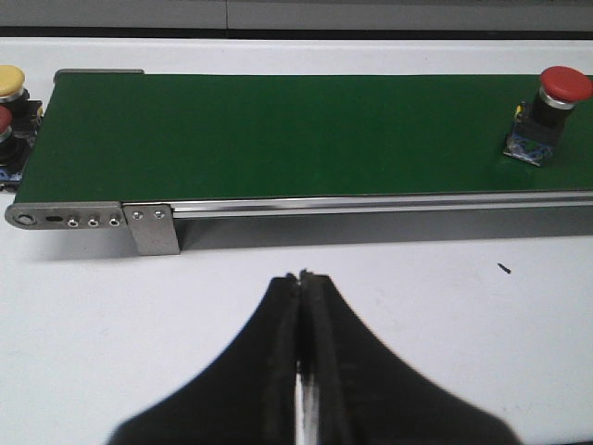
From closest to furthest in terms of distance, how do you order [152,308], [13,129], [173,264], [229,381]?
[229,381], [152,308], [173,264], [13,129]

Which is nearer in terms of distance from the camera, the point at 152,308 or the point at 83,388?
the point at 83,388

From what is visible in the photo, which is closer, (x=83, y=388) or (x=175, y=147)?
(x=83, y=388)

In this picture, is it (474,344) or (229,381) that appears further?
(474,344)

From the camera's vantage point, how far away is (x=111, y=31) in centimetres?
58.0

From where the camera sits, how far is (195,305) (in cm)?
36.8

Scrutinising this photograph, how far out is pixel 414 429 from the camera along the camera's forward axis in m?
0.056

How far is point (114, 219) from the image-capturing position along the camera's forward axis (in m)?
0.342

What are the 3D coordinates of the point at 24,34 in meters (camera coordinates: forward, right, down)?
(0.566, -0.337, -0.207)

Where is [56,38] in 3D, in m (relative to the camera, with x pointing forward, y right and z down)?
(0.564, -0.297, -0.201)

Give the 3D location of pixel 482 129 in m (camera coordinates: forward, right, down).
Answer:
(0.421, 0.171, -0.067)

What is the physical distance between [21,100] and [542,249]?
1.638 feet

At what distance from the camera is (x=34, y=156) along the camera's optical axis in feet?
1.179

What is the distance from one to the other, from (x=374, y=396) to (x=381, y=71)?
21.92 inches

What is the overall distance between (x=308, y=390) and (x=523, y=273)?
0.376 metres

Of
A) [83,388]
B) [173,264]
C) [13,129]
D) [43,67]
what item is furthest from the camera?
[43,67]

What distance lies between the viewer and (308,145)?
0.395 metres

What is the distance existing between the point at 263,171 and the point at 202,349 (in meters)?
0.146

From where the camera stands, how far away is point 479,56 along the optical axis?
2.023ft

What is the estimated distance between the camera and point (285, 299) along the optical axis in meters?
0.102

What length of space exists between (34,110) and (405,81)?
36.0 cm

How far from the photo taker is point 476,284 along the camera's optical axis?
40.2 centimetres

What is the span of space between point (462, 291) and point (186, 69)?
394 mm
